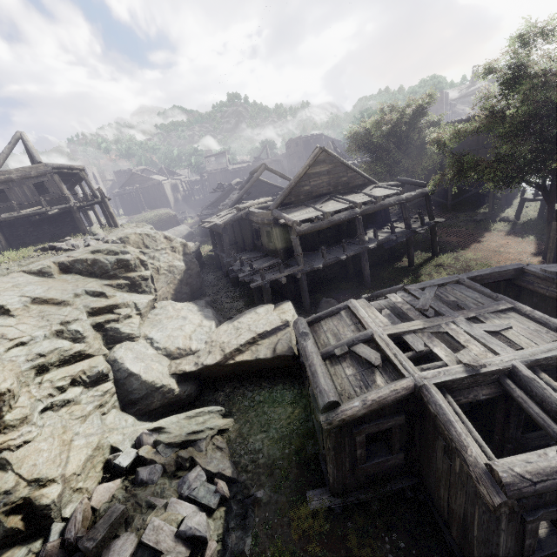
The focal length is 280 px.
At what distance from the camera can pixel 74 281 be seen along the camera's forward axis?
484 inches

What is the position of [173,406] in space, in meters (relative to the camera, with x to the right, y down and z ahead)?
(-4.16, 5.09, 11.05)

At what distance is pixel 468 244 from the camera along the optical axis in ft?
72.2

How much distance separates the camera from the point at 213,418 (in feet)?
33.9

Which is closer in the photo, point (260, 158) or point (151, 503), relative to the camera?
point (151, 503)

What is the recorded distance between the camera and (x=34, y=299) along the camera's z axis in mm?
10039

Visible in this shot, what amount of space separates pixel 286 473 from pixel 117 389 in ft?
22.6

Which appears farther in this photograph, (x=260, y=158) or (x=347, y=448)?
(x=260, y=158)

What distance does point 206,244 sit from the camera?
34344 millimetres

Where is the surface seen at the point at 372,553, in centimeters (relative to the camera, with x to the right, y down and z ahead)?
(216, 635, 644)

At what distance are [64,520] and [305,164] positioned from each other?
18.3 m

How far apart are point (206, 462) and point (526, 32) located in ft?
73.8

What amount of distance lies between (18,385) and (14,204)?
17.0 m

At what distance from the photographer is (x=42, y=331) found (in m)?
9.34

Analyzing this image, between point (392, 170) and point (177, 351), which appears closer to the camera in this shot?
point (177, 351)

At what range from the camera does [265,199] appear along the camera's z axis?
77.6 feet

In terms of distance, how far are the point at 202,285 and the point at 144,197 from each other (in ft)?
141

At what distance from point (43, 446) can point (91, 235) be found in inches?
549

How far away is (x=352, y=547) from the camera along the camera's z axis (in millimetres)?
6586

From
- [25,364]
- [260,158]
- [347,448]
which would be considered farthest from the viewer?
[260,158]

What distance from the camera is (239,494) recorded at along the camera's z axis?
796 centimetres

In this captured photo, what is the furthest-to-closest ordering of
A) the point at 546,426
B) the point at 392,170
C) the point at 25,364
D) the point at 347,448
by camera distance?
the point at 392,170 > the point at 25,364 > the point at 347,448 > the point at 546,426

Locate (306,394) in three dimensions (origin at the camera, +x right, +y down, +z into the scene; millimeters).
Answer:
(1028, 4224, 10125)
